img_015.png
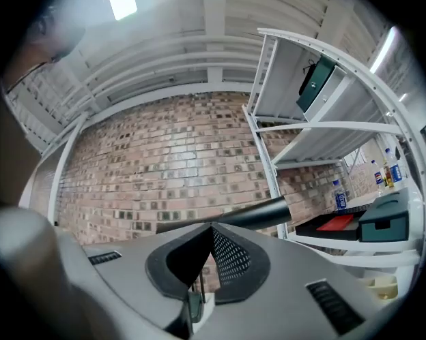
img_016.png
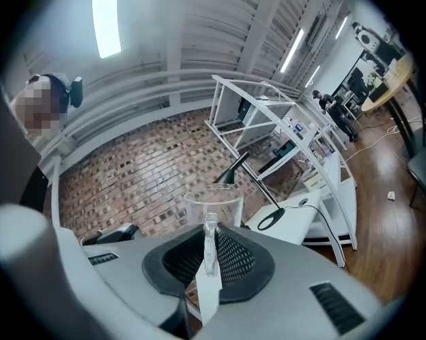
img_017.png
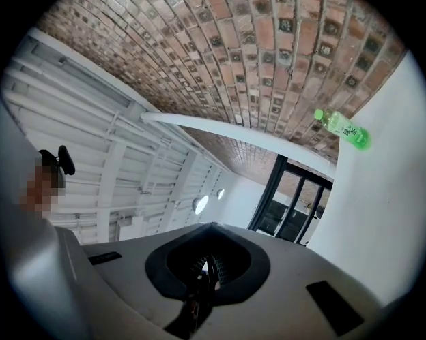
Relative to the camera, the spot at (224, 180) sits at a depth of 567.7 centimeters.
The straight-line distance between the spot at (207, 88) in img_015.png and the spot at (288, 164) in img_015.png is 119.4 centimeters.
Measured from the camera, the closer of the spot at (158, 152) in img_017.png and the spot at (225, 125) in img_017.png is the spot at (225, 125) in img_017.png.
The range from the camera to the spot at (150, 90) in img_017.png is 75.1 centimeters.
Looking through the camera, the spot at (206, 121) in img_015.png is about 83.1 centimeters away.
